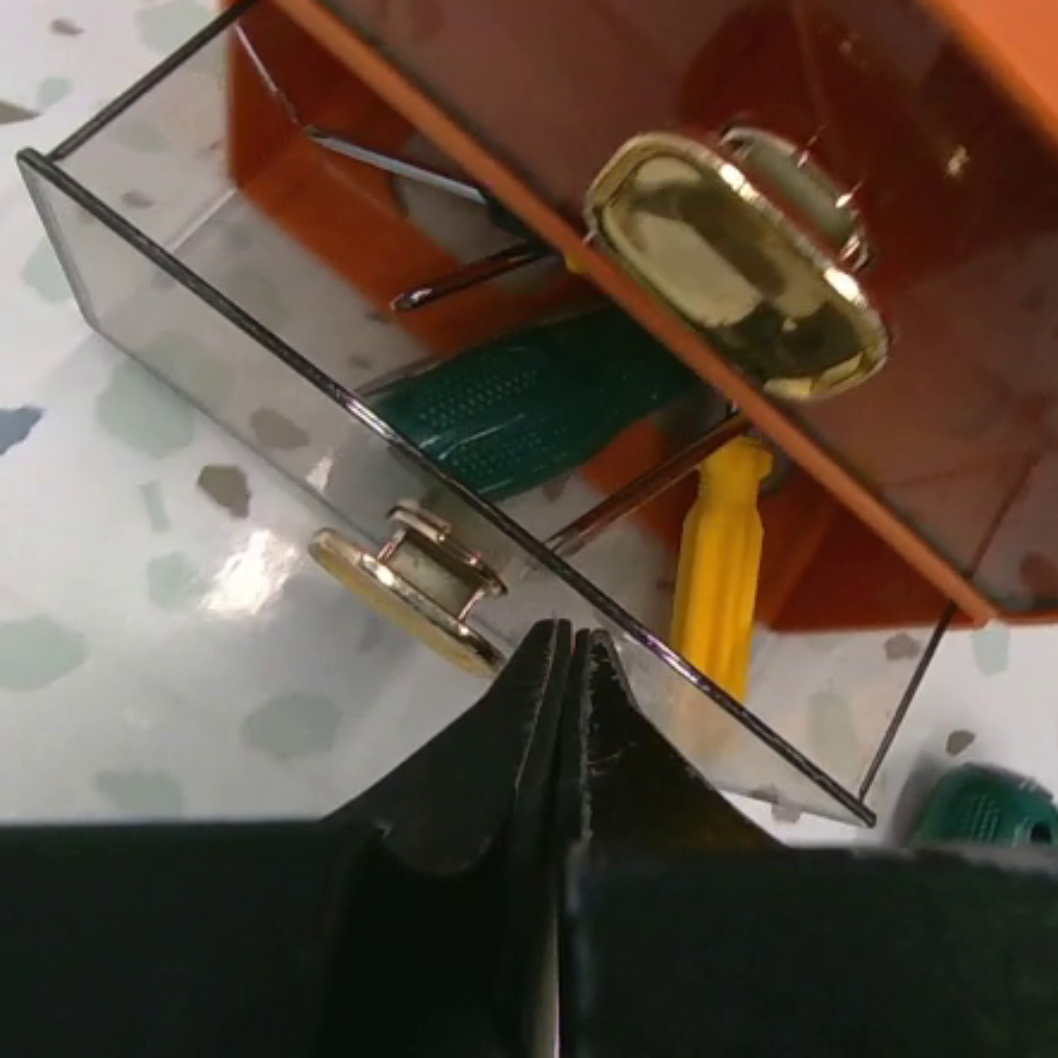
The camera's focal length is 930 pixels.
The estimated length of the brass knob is 3.7 cm.
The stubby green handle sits 21.5 cm from the camera.
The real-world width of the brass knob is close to 2.4 cm.
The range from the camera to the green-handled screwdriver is 18.9 cm.
